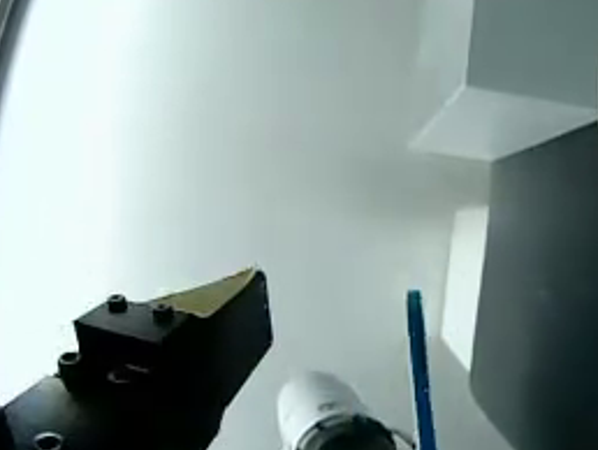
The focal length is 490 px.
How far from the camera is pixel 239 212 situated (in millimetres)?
1614

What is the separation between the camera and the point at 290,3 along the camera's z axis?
1.586 m

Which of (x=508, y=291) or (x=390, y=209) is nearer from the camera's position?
(x=508, y=291)

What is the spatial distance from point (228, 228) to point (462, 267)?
0.753m

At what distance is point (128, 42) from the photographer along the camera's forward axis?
1.667m

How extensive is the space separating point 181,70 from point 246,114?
0.294 m

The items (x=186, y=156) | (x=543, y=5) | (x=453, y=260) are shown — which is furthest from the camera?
(x=186, y=156)

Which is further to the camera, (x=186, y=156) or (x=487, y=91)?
(x=186, y=156)

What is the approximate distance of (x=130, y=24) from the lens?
5.466 feet

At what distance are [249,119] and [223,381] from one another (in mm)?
1556

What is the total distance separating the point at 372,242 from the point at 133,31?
45.07 inches

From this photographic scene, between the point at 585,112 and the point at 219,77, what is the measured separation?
1.418 m

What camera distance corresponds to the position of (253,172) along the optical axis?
1605mm

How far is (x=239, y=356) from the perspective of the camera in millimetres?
108

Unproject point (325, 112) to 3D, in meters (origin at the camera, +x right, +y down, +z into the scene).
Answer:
(0.084, -0.365, 1.574)

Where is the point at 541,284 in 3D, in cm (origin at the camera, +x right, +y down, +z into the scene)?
(26.1, 7.5, 49.6)

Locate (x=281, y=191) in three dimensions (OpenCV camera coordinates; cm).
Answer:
(-5.6, -10.7, 159.5)

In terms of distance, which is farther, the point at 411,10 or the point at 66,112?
the point at 66,112

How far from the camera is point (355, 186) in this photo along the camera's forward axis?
1.568m

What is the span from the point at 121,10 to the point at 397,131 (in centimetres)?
114.3

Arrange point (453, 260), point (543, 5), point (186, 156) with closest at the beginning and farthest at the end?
point (543, 5)
point (453, 260)
point (186, 156)

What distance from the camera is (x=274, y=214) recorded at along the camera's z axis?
1600 mm

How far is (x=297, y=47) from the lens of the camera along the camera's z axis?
5.192ft
